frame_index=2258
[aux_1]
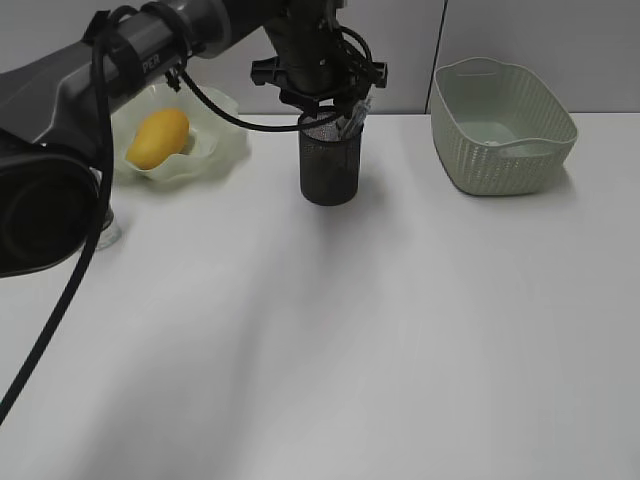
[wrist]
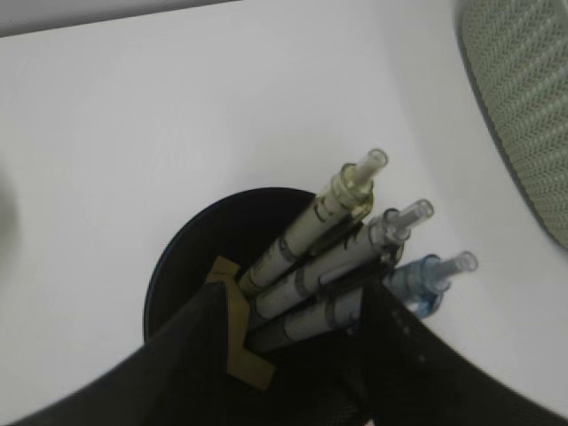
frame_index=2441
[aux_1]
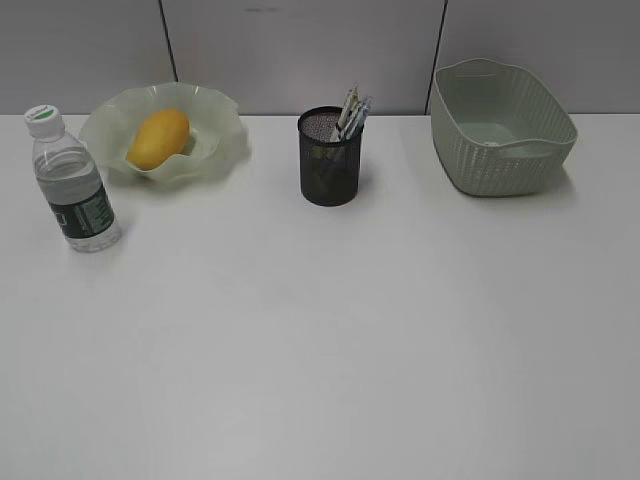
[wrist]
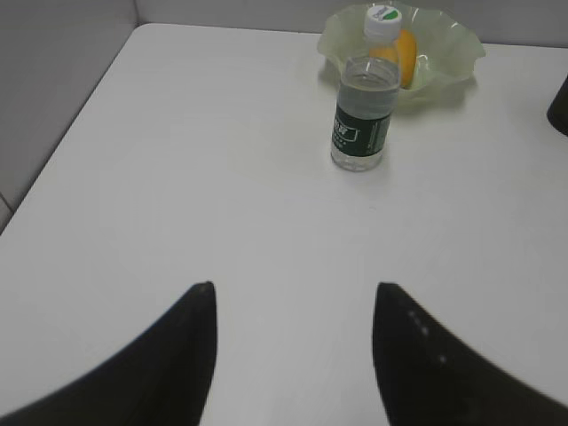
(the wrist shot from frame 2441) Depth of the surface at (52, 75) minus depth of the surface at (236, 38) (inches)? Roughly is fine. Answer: -7 in
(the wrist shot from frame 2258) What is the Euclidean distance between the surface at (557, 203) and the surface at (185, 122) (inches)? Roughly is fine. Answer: 8 in
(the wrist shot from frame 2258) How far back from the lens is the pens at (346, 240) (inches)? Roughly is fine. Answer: 6 in
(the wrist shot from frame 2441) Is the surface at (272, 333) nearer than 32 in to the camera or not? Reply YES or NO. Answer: YES
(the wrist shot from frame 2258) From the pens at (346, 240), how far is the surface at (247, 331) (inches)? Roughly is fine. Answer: 3 in
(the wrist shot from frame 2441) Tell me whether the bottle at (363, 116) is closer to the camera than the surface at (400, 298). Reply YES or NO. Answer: NO
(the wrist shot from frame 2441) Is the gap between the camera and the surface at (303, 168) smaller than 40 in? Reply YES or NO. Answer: YES
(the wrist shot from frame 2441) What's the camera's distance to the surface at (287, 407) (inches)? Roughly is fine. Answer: 13 in
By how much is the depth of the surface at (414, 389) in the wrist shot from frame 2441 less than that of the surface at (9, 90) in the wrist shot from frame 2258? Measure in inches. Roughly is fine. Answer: 6 in
